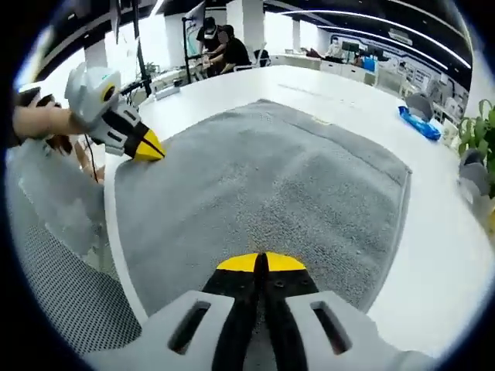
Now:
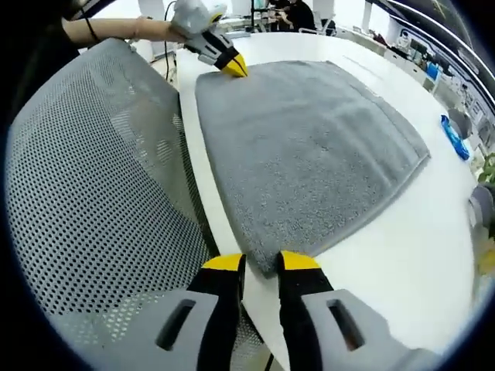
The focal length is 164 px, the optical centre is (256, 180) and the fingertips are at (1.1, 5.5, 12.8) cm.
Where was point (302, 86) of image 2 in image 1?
[232, 149]
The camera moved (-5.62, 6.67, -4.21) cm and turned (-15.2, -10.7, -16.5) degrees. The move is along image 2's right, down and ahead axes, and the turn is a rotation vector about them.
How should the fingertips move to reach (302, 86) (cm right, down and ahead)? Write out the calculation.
Same point in image 1: (232, 149)
Lens distortion: too large to triangulate
Depth ≈ 24.5 cm
Right of the camera ≈ 7.9 cm
Down from the camera ≈ -16.3 cm
From the fingertips = (right, down, depth) − fingertips = (7.9, -16.3, 24.5) − (1.1, 5.5, 12.8) = (6.8, -21.8, 11.7) cm
Is that point where the fingertips would close? no
